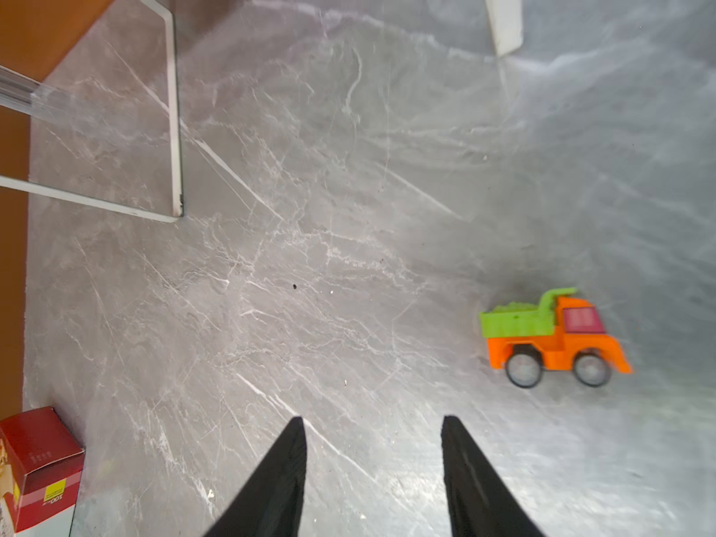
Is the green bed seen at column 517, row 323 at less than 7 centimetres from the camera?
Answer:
No.
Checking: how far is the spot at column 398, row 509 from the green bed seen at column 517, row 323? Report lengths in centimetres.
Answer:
~12.0 centimetres.
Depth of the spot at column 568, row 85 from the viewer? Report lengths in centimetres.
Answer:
~13.4 centimetres.
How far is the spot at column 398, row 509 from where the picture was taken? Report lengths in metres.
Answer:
~0.167 metres.
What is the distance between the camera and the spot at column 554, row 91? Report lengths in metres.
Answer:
~0.136 metres.
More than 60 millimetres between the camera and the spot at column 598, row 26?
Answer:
Yes.
